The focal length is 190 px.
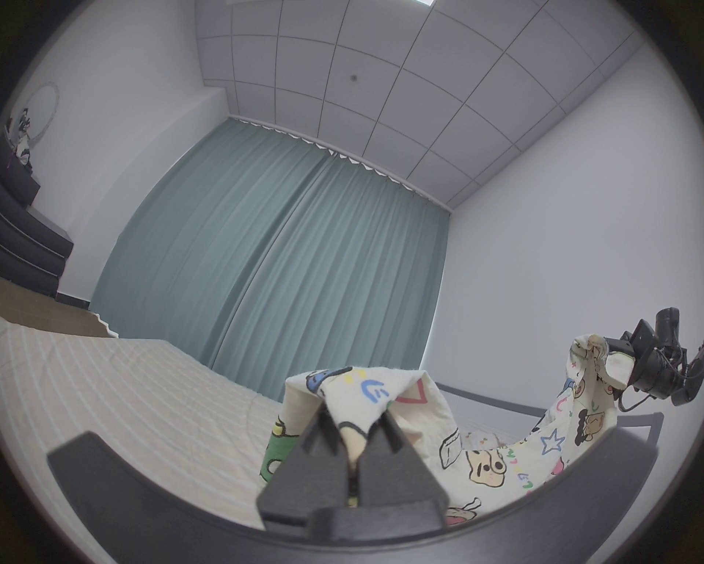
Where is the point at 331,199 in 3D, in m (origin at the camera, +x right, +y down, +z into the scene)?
(-0.198, -0.836, 1.847)

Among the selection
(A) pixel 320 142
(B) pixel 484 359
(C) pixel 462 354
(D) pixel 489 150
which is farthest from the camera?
(A) pixel 320 142

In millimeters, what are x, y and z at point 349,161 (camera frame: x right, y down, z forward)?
(-8, -1450, 2073)

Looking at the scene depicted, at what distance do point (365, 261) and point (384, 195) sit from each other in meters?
0.900

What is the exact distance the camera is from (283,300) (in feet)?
4.853

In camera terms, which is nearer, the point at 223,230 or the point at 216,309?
the point at 216,309

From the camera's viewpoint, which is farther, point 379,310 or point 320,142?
point 320,142

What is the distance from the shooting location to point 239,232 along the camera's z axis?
1512mm

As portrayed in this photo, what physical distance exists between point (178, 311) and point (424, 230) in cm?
255.4

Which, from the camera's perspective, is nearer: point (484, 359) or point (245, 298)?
point (484, 359)

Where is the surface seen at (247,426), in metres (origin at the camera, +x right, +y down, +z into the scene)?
(-0.441, 0.616, 0.626)

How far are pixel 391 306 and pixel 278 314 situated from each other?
38.97 inches

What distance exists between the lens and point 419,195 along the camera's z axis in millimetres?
2218

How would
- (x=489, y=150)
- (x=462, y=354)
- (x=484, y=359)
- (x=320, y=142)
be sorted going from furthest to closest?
(x=320, y=142), (x=489, y=150), (x=462, y=354), (x=484, y=359)

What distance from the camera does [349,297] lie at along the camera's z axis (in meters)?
1.631

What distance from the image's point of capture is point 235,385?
37.99 inches

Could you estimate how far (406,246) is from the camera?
1938 mm

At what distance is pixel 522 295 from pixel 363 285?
4.017 feet

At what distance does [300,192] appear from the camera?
5.835 feet

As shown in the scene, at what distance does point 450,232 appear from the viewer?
2.116m

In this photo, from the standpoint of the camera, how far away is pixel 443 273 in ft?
6.383

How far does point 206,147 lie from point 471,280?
10.520 feet

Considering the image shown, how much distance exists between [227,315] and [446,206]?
8.897 ft
